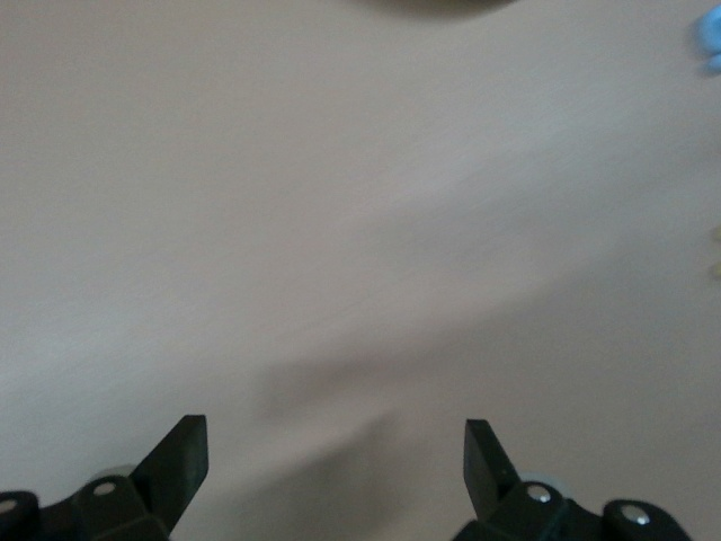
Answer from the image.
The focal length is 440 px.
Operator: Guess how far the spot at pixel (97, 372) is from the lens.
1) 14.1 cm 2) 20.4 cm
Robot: 2
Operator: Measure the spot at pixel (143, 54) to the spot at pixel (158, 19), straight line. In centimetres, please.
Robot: 1.9 cm
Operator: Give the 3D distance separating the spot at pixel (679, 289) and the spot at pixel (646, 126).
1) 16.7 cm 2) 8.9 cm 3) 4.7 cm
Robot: 2
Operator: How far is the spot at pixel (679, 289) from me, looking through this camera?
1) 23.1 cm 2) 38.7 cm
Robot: 1
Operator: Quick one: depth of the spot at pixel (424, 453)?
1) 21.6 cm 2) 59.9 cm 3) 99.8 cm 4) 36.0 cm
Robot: 1
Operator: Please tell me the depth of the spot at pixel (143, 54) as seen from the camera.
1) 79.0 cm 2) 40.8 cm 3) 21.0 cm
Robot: 3
